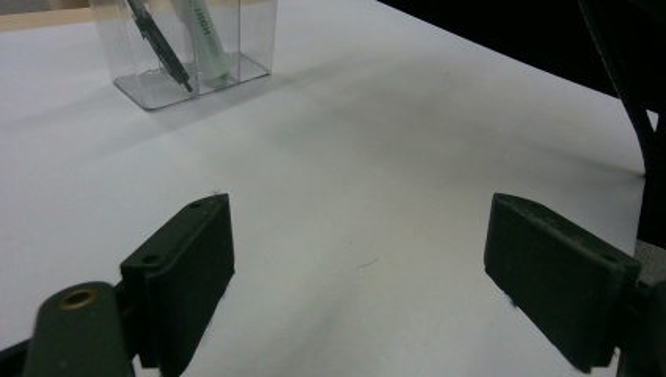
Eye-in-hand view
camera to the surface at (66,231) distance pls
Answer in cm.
Maybe 17.1 cm.
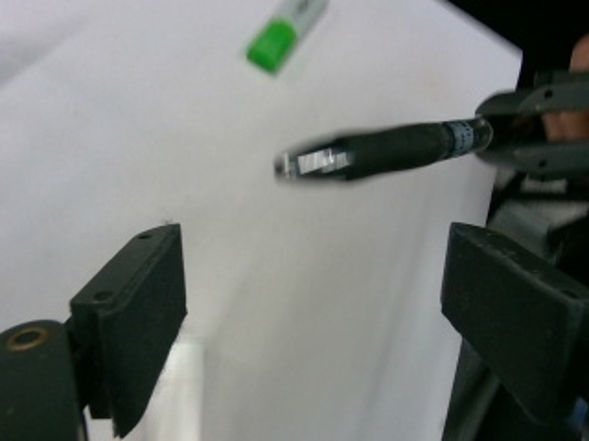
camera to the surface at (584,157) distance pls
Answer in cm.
Maybe 13.1 cm.
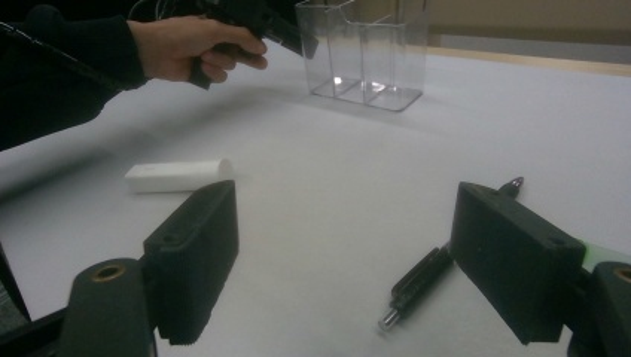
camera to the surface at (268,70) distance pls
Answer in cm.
Maybe 49.0 cm.
